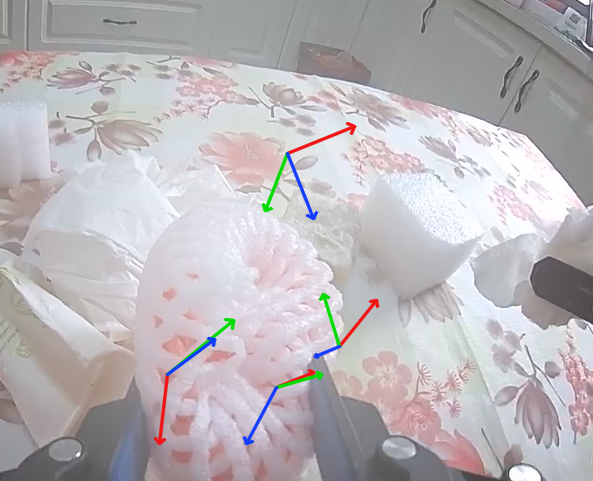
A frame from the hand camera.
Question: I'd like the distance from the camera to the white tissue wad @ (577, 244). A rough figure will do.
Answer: 7 in.

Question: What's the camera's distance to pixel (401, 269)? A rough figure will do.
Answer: 11 in.

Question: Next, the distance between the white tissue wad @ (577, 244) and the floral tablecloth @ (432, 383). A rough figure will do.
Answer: 5 in.

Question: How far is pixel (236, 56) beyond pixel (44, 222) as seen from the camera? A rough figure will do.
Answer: 58 in.

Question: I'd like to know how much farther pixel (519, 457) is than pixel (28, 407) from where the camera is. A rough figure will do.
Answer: 3 in.

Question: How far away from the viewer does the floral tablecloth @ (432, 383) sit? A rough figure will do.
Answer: 10 in.

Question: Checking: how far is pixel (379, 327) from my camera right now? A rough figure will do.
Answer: 10 in.

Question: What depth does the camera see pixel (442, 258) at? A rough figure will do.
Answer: 11 in.

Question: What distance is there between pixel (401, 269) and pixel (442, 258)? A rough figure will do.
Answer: 1 in.

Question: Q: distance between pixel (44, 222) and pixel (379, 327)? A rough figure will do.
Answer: 8 in.

